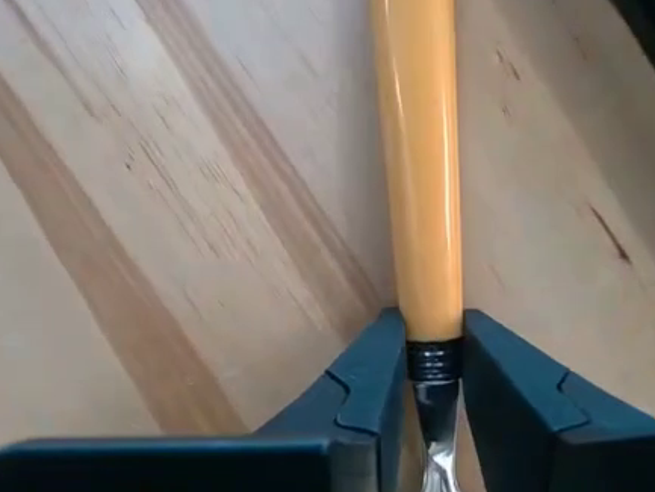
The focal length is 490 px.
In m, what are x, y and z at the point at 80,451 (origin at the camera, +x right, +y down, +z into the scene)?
(-0.017, 0.014, 0.036)

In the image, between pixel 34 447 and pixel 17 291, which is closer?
pixel 34 447

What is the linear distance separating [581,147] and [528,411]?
61 millimetres

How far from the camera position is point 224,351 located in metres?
0.105

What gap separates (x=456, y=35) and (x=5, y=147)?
9.6 centimetres

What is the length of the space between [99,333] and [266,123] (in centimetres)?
5.6

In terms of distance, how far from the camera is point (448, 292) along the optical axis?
0.301ft

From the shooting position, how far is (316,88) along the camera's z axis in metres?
0.102

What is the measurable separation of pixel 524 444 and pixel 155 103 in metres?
0.094

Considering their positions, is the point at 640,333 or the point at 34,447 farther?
the point at 640,333

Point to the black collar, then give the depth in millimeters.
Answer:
[428, 361], 93 millimeters

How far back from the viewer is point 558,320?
3.83 inches

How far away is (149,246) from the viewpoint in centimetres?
10.6

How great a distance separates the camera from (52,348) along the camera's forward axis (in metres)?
0.108

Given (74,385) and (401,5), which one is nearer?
(401,5)

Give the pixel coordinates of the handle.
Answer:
(413, 152)

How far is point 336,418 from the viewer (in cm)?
6.1

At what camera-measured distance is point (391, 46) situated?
0.089 metres

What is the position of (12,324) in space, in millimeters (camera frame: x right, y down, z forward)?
(-65, 16, 109)
